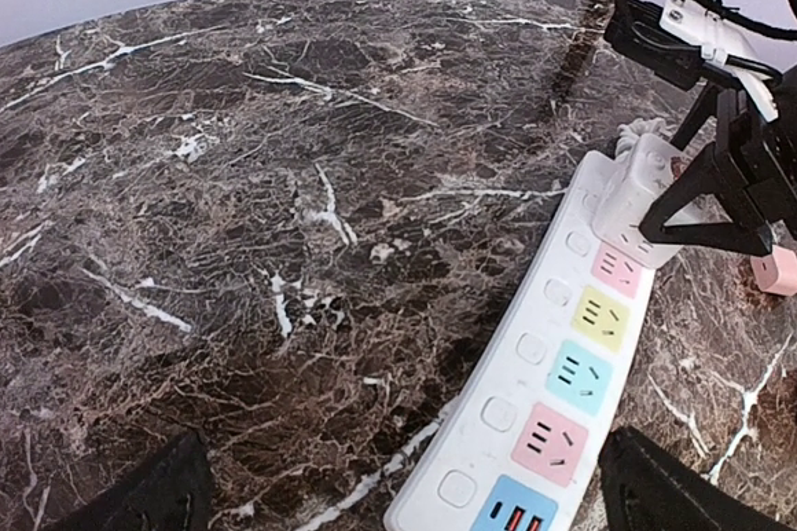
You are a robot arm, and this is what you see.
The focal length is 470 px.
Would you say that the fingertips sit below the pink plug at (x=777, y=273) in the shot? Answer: yes
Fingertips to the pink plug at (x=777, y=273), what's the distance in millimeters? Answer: approx. 386 millimeters
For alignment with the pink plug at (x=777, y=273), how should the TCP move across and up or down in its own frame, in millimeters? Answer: right: 317 millimeters, then down: 85 millimeters
